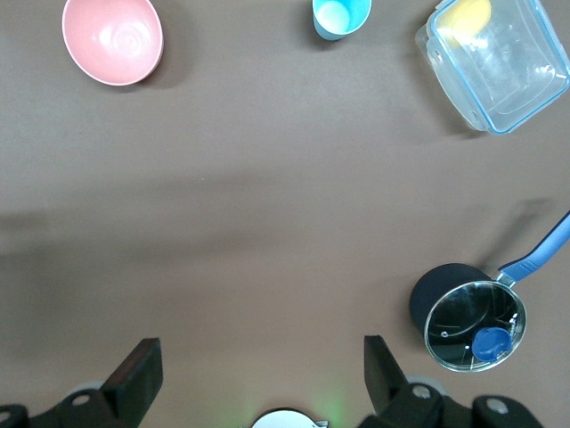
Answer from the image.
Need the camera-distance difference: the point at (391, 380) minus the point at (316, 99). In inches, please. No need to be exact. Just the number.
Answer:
-17
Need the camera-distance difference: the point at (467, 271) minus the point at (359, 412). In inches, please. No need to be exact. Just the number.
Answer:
-4
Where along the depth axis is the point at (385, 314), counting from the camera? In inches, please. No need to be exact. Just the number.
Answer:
26
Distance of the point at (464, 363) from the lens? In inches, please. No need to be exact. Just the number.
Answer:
23
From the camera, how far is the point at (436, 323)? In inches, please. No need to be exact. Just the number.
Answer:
24
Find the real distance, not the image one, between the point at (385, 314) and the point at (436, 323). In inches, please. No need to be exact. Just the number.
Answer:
4
